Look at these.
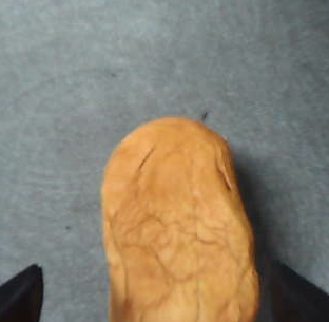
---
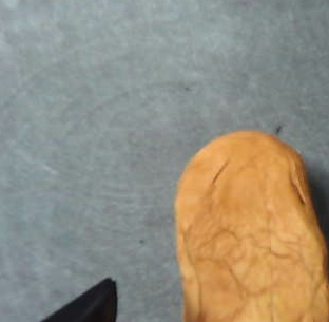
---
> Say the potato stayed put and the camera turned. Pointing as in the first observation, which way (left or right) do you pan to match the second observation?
left
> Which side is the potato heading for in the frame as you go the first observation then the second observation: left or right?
right
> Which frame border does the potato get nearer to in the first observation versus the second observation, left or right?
left
